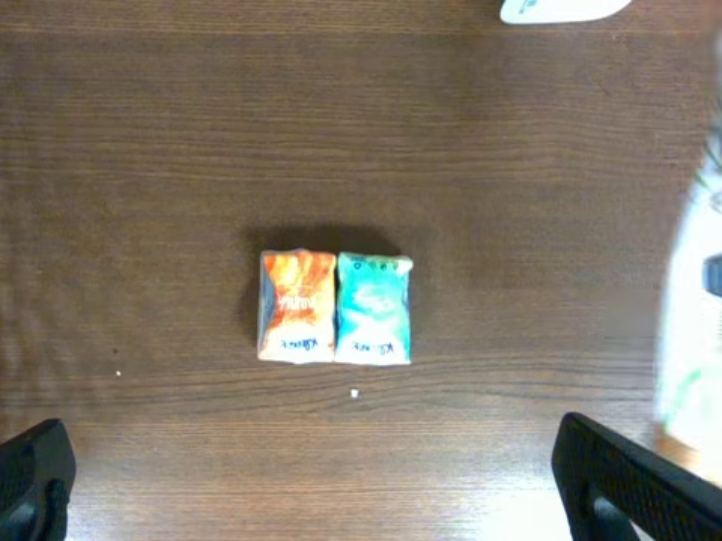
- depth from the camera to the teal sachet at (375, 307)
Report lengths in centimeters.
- 32.8 cm
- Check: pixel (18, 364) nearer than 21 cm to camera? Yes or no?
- no
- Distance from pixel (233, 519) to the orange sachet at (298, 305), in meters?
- 0.173 m
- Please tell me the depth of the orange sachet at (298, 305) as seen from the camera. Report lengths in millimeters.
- 325 mm
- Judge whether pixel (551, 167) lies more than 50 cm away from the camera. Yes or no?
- no
